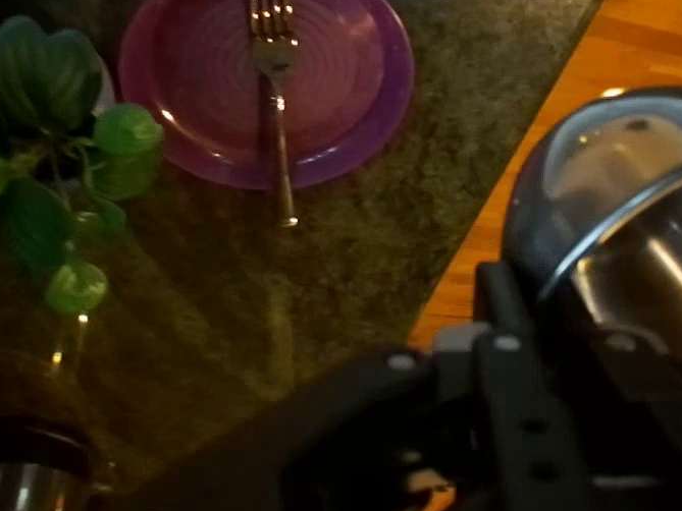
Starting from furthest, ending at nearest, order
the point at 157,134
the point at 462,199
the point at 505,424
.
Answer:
1. the point at 462,199
2. the point at 157,134
3. the point at 505,424

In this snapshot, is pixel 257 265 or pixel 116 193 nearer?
pixel 116 193

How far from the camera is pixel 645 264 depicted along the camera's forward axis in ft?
0.636

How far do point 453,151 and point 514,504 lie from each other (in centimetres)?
49.6

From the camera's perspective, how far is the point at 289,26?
46.8 centimetres

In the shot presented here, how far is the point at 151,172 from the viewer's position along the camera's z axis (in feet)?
1.339

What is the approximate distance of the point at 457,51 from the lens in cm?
50.3

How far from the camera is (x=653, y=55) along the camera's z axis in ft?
5.253

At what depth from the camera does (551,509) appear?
8.0cm

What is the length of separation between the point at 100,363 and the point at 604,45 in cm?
129.1

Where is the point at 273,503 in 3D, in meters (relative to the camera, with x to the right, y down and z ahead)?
(-0.008, 0.031, 0.094)

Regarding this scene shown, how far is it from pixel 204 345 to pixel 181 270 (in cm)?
10.3

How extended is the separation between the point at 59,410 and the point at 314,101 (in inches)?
16.96

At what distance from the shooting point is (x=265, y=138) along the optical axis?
52.6 centimetres

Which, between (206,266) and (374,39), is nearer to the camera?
(374,39)

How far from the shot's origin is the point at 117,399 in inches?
29.24

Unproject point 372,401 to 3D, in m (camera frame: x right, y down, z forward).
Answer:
(0.005, 0.022, 0.112)

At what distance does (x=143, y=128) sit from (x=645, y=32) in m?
1.447

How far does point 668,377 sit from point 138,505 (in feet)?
0.261

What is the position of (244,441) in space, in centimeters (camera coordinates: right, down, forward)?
(-1.3, 2.5, 10.2)

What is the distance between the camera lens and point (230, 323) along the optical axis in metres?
0.676

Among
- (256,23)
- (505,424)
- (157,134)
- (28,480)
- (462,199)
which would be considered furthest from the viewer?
(28,480)

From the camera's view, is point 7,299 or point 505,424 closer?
point 505,424
